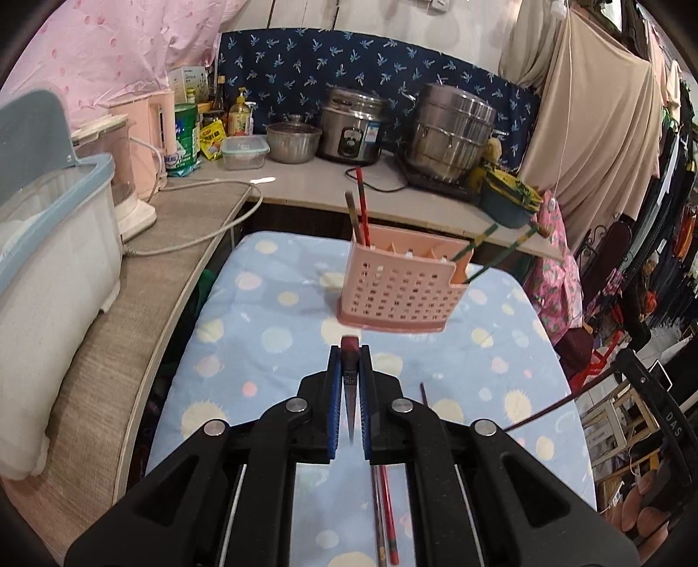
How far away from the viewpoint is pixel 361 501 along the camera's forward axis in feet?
0.740

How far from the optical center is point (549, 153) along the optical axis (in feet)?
2.872

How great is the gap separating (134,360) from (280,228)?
1.934 ft

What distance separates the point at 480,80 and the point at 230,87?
108.6 centimetres

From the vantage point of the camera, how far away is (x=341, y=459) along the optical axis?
0.858ft

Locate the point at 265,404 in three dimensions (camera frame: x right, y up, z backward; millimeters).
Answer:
(-103, -149, -294)

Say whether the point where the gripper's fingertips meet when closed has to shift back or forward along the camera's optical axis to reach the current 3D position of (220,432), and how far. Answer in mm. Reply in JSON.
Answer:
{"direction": "back", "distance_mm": 72}

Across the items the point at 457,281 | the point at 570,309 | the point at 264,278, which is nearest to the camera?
the point at 457,281

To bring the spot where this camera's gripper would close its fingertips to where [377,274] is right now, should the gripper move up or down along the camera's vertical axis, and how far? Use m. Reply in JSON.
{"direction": "up", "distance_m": 0.045}

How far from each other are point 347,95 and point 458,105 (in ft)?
1.151

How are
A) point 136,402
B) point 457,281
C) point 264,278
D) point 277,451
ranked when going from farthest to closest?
1. point 264,278
2. point 457,281
3. point 136,402
4. point 277,451

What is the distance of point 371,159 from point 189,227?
687 millimetres

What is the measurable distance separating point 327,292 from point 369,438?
0.394 m

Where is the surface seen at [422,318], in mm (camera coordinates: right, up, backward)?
(114, -55, -407)

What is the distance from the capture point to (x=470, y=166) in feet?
2.577

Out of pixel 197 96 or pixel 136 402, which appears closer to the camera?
pixel 136 402

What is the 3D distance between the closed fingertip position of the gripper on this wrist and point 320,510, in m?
0.228

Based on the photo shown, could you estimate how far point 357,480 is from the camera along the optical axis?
0.244m

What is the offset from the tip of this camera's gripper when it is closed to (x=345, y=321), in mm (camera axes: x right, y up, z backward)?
(-6, -24, -282)

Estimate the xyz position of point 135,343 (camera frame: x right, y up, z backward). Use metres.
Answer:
(-0.256, -0.073, -0.240)

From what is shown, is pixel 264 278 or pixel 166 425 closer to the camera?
pixel 166 425

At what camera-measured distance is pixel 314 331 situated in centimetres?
39.3

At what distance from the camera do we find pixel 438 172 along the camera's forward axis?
79.9 cm

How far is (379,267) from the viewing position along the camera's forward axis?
341 mm

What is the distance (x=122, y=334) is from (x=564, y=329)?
4.507 ft

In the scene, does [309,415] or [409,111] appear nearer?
[309,415]

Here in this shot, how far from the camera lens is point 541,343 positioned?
1.478 ft
